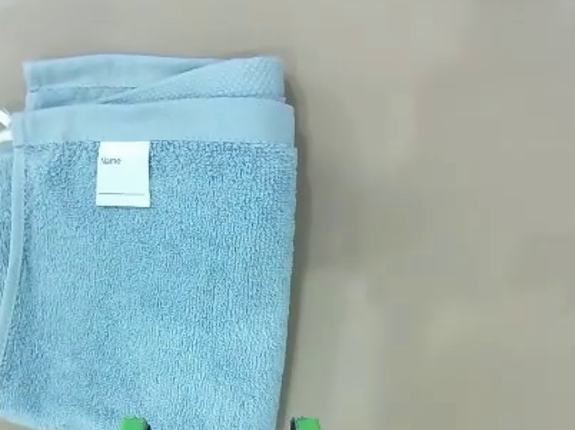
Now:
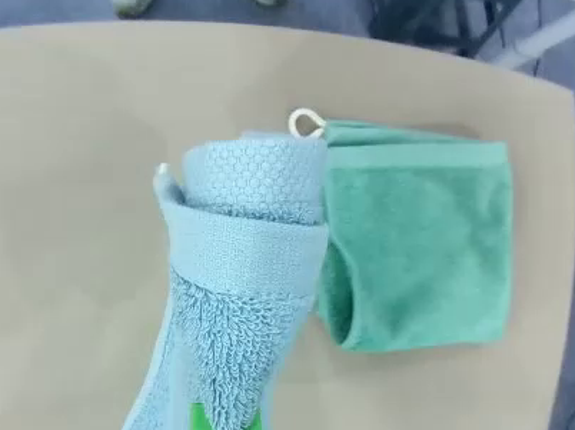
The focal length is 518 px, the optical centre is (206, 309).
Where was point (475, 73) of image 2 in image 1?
out of view
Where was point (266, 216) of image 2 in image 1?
moved
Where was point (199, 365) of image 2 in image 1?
moved
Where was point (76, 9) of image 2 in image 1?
out of view
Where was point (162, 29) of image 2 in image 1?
out of view
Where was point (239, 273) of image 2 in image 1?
moved
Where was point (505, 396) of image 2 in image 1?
out of view
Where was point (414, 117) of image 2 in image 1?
out of view
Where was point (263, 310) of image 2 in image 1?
moved
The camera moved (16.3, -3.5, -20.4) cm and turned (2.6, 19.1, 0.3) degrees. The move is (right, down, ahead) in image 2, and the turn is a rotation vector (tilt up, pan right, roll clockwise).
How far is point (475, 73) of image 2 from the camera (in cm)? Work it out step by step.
In image 1: out of view, so can't triangulate
Estimated depth: about 40.2 cm
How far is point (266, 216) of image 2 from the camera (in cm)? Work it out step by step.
In image 1: it moved, so can't triangulate
Estimated depth: about 11.8 cm
